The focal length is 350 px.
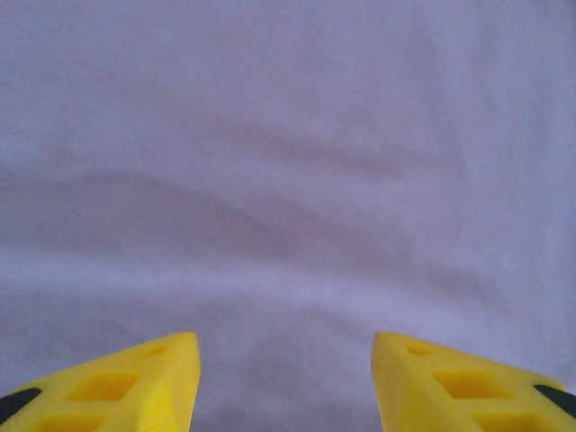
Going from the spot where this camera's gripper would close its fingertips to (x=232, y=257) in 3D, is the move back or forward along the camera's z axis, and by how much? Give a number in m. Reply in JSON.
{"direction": "forward", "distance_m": 0.059}

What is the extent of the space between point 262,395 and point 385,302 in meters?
0.069

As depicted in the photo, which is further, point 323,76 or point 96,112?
point 323,76

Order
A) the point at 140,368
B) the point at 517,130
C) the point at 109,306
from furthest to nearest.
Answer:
the point at 517,130 → the point at 109,306 → the point at 140,368

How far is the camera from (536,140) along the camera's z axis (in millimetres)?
192

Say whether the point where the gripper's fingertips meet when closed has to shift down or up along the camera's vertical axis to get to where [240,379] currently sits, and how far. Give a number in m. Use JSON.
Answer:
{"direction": "down", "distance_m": 0.034}

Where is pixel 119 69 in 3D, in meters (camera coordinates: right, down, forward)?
(-0.069, -0.062, 0.148)

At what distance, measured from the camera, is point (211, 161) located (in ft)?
0.504

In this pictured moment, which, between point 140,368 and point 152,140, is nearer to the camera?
point 140,368

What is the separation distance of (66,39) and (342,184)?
13.3cm

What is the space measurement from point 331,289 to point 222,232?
5.5cm

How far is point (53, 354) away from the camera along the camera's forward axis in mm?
135

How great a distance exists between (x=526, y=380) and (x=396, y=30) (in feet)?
0.558

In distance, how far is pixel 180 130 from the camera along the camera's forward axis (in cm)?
15.2

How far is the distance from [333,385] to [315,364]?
13mm

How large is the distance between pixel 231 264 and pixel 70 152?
0.080 meters

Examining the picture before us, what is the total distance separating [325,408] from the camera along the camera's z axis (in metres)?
0.157

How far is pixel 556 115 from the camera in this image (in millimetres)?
196

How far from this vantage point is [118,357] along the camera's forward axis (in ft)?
0.245

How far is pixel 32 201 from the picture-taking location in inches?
5.42

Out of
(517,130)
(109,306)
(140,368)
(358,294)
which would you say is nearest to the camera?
(140,368)

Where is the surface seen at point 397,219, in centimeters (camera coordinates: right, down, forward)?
(5.5, 0.1, 16.9)

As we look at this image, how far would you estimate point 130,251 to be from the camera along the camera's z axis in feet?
0.472

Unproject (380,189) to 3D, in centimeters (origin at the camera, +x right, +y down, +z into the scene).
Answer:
(4.7, -1.3, 16.9)

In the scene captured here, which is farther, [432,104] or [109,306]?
[432,104]

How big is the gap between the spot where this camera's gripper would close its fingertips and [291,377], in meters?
0.071

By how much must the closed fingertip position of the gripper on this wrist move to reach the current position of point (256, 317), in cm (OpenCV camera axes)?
(-1.2, 0.8, 6.0)
